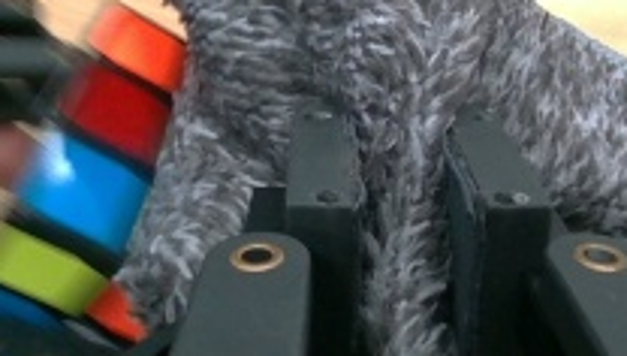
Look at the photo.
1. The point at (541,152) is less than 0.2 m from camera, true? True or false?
true
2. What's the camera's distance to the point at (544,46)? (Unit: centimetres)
10.5 cm
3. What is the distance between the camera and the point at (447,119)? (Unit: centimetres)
9.3 cm
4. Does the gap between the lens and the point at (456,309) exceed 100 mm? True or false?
false
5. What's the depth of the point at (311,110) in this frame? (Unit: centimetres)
10.0 cm
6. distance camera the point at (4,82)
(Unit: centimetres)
15.2 cm
